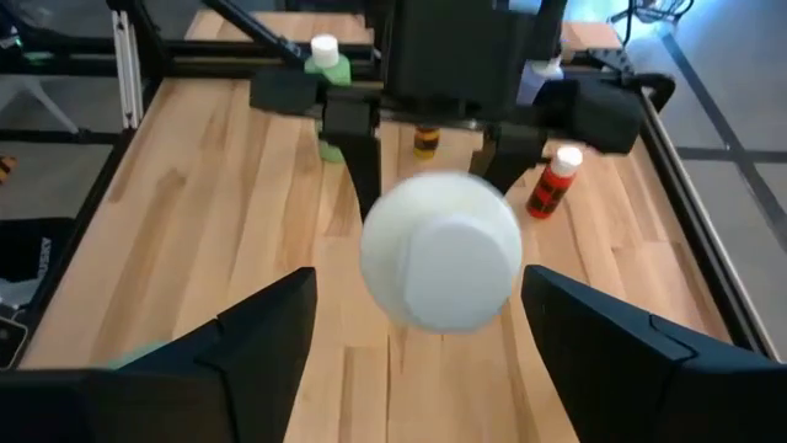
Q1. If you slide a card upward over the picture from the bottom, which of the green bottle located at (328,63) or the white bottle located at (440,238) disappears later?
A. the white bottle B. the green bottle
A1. B

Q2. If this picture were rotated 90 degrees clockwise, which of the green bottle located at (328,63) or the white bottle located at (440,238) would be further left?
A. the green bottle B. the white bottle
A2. B

